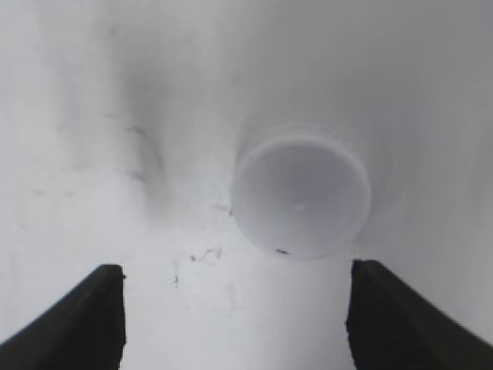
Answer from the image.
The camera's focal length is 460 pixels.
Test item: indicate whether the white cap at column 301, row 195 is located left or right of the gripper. Should be right.
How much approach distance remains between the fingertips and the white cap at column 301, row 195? Around 0.017 metres to go.
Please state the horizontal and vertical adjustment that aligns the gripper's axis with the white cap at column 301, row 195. Go 0.018 metres to the right and 0.022 metres up.
